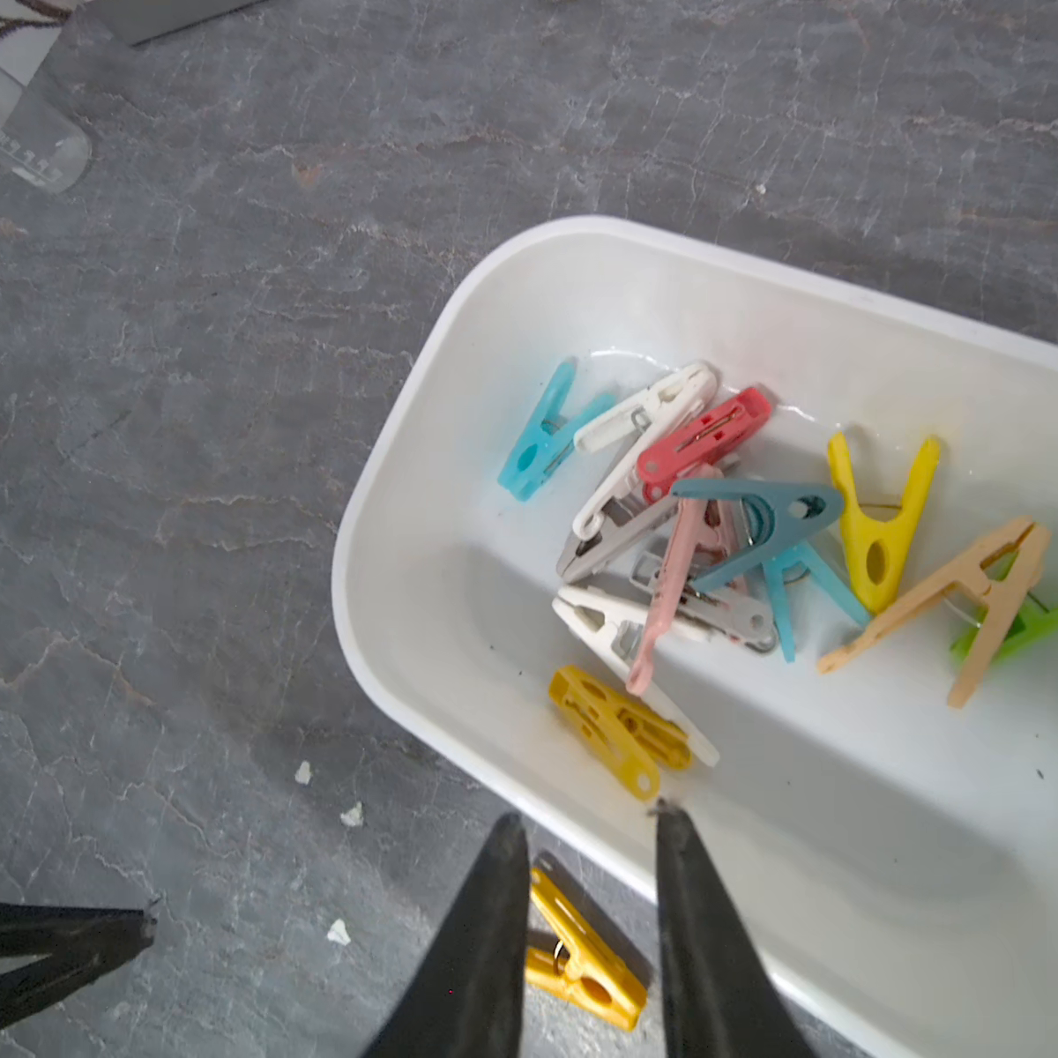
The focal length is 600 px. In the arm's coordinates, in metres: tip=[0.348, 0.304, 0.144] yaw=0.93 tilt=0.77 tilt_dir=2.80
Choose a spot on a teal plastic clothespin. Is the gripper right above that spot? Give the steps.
Teal plastic clothespin: pixel (540, 453)
Spot straight below the gripper: (677, 764)
Gap right in the picture: about -0.050 m
Gap up in the picture: about 0.109 m
Picture right, in the arm's axes = (cos(yaw), sin(yaw)) = (cos(0.93), sin(0.93)) = (0.598, 0.802)
Picture up, in the arm's axes = (-sin(yaw), cos(yaw)) = (-0.802, 0.598)
Move = gap right * picture right + gap up * picture up = -0.050 * (0.598, 0.802) + 0.109 * (-0.802, 0.598) = (-0.117, 0.025) m
New position = tip + move = (0.348, 0.304) + (-0.117, 0.025) = (0.231, 0.329) m
Length of the move = sqrt((-0.117)^2 + 0.025^2) = 0.120 m
Lined up (within 0.02 m)? 0.120 >= 0.02, so no
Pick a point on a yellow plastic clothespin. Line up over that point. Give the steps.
Yellow plastic clothespin: pixel (622, 729)
Spot straight below the gripper: (677, 764)
Gap right in the picture: about -0.016 m
Gap up in the picture: about 0.012 m
Picture right, in the arm's axes = (cos(yaw), sin(yaw)) = (cos(0.93), sin(0.93)) = (0.598, 0.802)
Picture up, in the arm's axes = (-sin(yaw), cos(yaw)) = (-0.802, 0.598)
Move = gap right * picture right + gap up * picture up = -0.016 * (0.598, 0.802) + 0.012 * (-0.802, 0.598) = (-0.019, -0.006) m
New position = tip + move = (0.348, 0.304) + (-0.019, -0.006) = (0.329, 0.298) m
Length of the move = sqrt((-0.019)^2 + (-0.006)^2) = 0.01992 m
Lined up to begin with (within 0.02 m)? 0.01992 < 0.02, so yes
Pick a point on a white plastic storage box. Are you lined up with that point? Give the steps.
White plastic storage box: pixel (999, 872)
Spot straight below the gripper: (677, 764)
Gap right in the picture: about 0.096 m
Gap up in the picture: about -0.027 m
Picture right, in the arm's axes = (cos(yaw), sin(yaw)) = (cos(0.93), sin(0.93)) = (0.598, 0.802)
Picture up, in the arm's axes = (-sin(yaw), cos(yaw)) = (-0.802, 0.598)
Move = gap right * picture right + gap up * picture up = 0.096 * (0.598, 0.802) + (-0.027) * (-0.802, 0.598) = (0.079, 0.061) m
New position = tip + move = (0.348, 0.304) + (0.079, 0.061) = (0.427, 0.365) m
Length of the move = sqrt(0.079^2 + 0.061^2) = 0.100 m
Lined up (within 0.02 m)? 0.100 >= 0.02, so no
